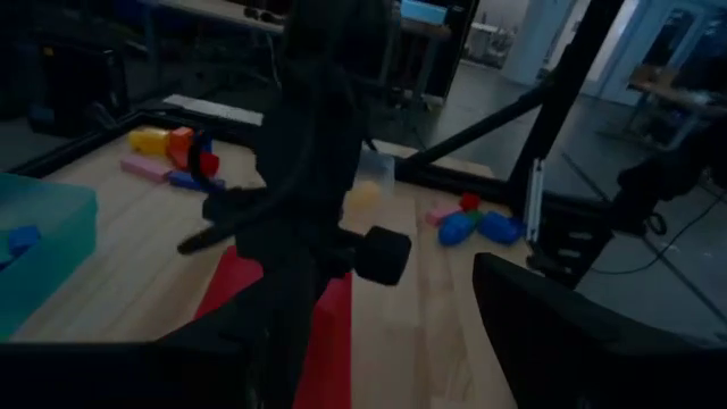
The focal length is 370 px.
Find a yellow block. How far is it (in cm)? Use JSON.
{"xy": [148, 138], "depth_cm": 59.7}
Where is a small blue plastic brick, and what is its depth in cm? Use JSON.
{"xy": [458, 225], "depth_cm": 56.7}
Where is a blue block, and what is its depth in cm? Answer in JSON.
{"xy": [180, 177], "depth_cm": 54.1}
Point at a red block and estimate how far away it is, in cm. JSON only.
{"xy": [470, 199], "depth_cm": 66.2}
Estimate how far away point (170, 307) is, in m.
0.37
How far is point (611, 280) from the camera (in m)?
2.08
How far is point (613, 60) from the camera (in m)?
4.81
